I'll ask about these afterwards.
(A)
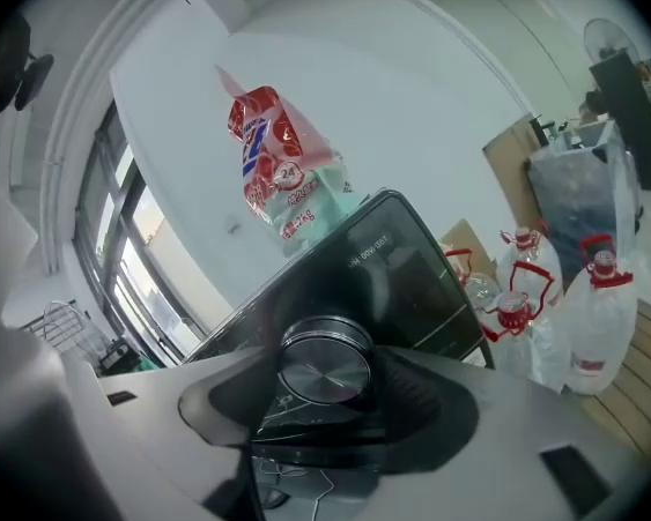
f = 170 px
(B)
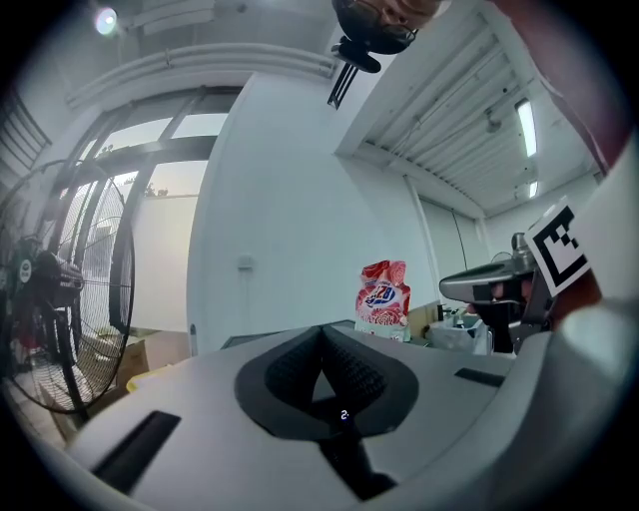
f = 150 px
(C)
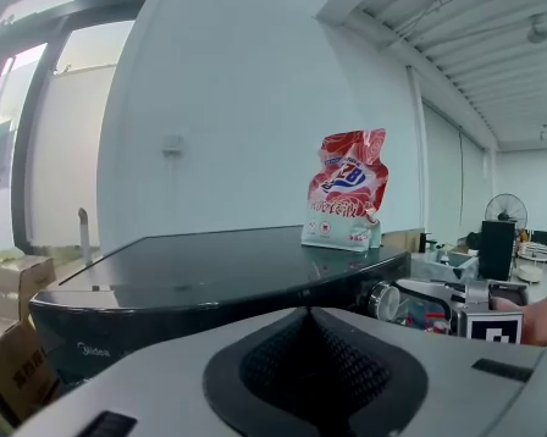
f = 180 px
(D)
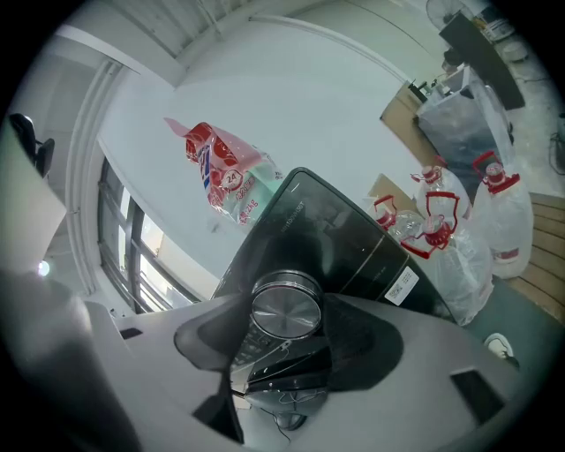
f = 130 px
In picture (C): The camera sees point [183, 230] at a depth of 90.0 centimeters.
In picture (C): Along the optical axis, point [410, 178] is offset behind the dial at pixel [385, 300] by 120.6 centimeters.
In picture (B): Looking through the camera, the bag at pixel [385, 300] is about 43.2 centimeters away.
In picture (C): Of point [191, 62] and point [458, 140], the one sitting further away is point [458, 140].
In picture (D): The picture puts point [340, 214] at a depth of 10.2 centimeters.
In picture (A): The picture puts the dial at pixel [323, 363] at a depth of 9.5 centimeters.
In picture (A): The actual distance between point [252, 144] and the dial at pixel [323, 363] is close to 25.2 centimeters.
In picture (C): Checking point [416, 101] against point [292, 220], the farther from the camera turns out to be point [416, 101].
